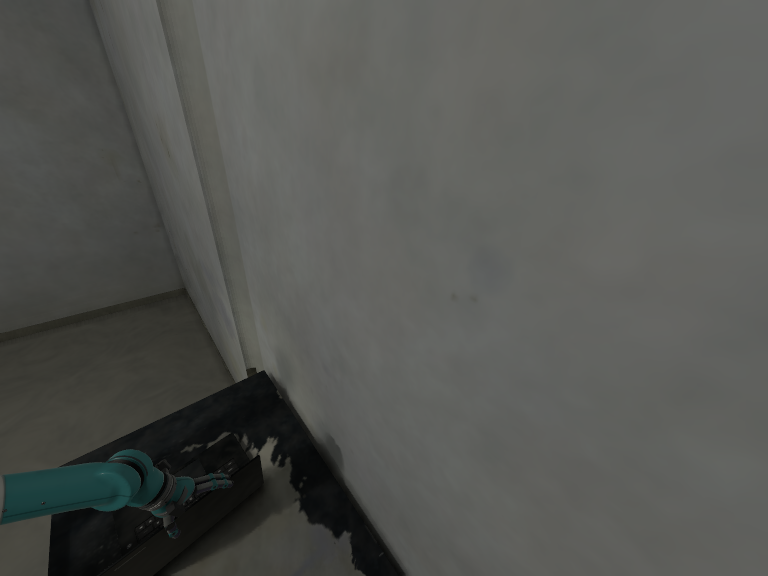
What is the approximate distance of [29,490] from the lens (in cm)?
40.3

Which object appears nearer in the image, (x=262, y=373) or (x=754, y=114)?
(x=754, y=114)

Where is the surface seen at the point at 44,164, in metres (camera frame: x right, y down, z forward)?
(-2.359, -0.858, 1.916)

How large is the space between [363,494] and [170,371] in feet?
6.53

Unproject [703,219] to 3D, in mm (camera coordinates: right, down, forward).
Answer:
(202, -43, 174)

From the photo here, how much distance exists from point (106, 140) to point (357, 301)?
2780 millimetres

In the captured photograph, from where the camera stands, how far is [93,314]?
8.060 ft

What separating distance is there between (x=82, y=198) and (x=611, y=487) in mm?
3244

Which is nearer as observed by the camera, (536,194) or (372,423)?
(536,194)

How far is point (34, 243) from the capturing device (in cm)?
204.6

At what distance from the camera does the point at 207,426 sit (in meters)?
1.01

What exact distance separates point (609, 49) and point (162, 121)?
1480mm

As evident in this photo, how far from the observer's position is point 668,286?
195mm

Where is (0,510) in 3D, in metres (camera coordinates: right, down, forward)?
(-0.532, 0.309, 0.382)

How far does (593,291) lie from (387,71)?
0.32 metres

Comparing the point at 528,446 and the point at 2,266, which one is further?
the point at 2,266

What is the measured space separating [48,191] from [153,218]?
596mm

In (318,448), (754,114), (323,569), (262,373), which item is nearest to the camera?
(754,114)

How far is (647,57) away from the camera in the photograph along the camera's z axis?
17.2 centimetres

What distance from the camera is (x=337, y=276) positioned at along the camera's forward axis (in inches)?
21.39

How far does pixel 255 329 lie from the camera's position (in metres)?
1.23

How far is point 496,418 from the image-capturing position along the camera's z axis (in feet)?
1.14

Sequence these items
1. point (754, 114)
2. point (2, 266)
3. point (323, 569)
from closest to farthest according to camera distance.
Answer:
point (754, 114)
point (323, 569)
point (2, 266)
